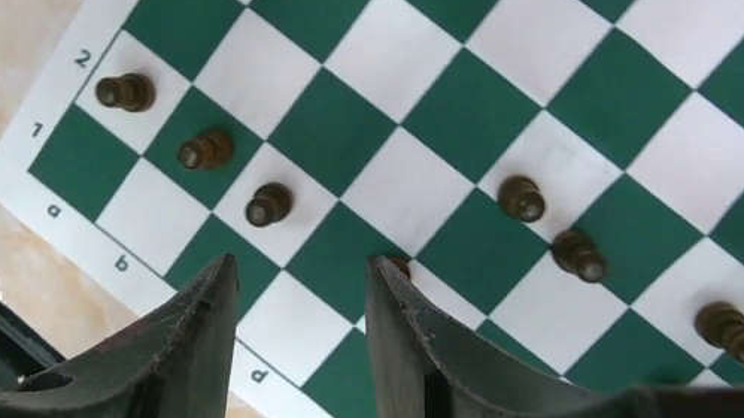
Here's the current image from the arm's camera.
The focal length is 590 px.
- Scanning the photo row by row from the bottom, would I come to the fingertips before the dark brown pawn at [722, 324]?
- no
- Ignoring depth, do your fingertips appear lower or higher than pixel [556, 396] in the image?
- higher
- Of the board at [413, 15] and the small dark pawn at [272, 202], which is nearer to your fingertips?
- the small dark pawn
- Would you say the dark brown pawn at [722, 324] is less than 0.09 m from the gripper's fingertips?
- no
